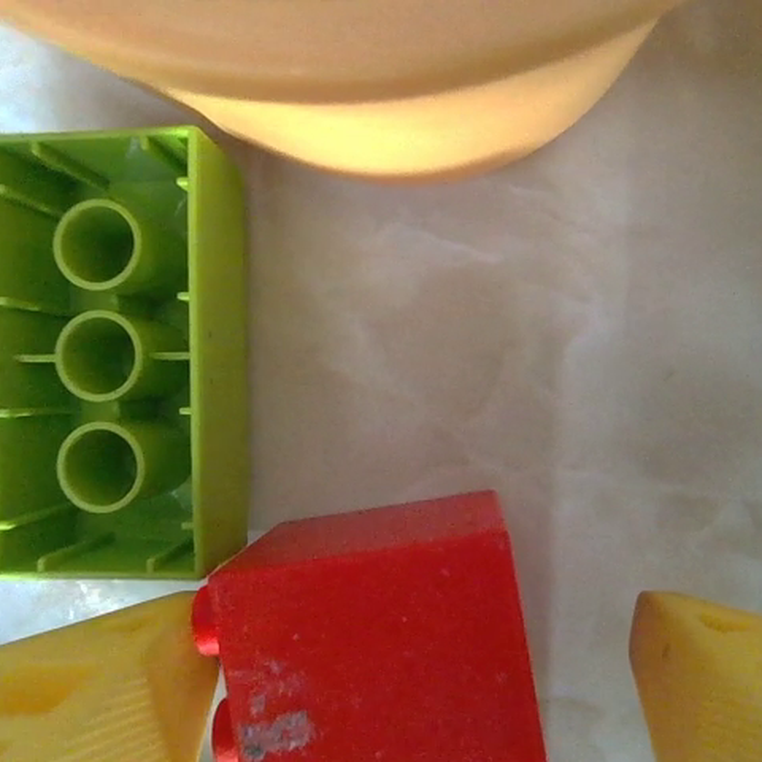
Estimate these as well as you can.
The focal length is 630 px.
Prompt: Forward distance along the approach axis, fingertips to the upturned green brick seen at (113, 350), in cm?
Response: 2.3

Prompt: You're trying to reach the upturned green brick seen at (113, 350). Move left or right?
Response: left

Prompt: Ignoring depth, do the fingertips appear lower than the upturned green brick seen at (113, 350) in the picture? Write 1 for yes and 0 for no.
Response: 1

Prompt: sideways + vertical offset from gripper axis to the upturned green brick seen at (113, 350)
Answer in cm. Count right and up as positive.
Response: -5.0, 3.5

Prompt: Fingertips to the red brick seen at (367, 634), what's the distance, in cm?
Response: 1.9

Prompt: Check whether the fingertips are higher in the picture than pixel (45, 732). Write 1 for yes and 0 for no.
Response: 1

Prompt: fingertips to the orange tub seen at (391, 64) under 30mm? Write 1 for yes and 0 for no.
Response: 0

